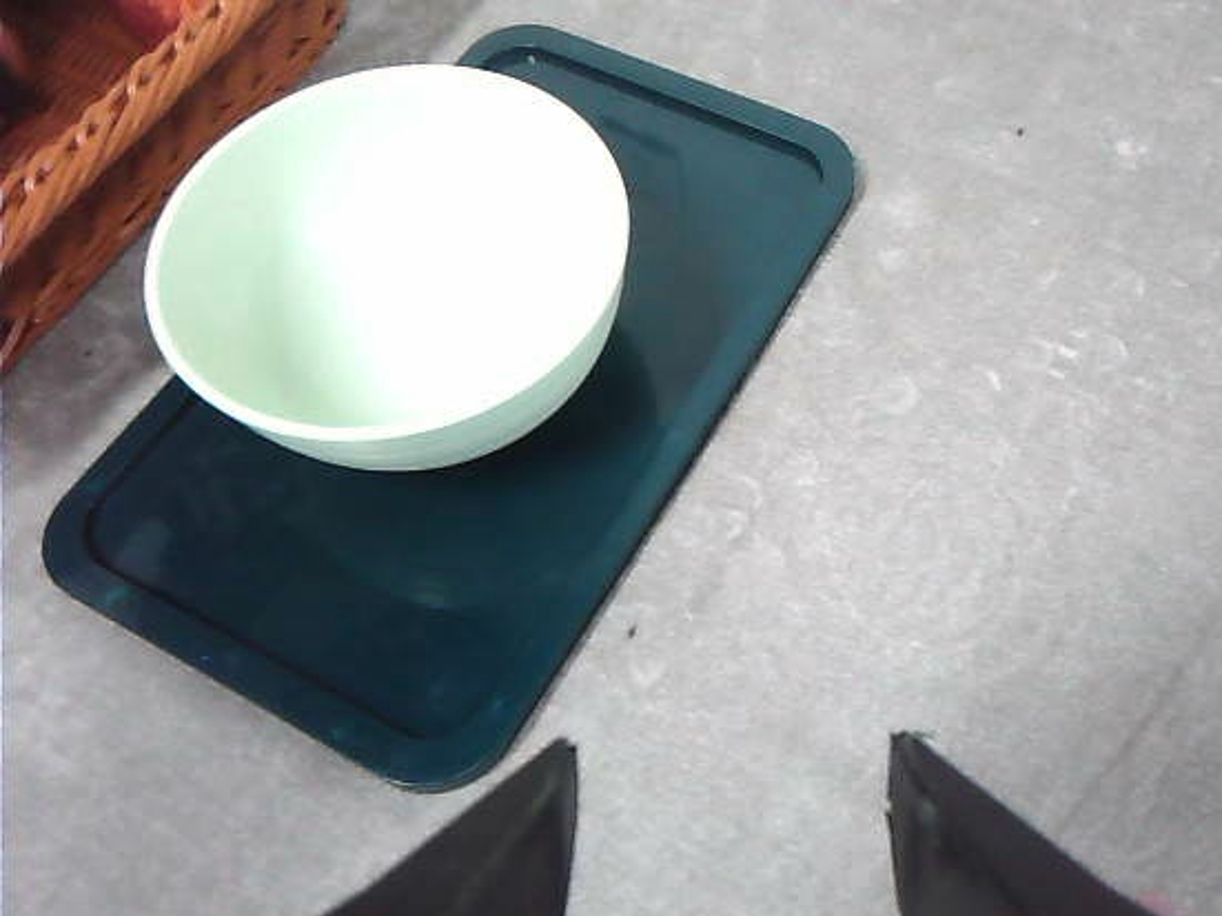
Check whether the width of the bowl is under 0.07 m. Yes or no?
no

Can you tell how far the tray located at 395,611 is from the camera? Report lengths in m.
0.297

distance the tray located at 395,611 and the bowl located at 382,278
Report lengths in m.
0.114

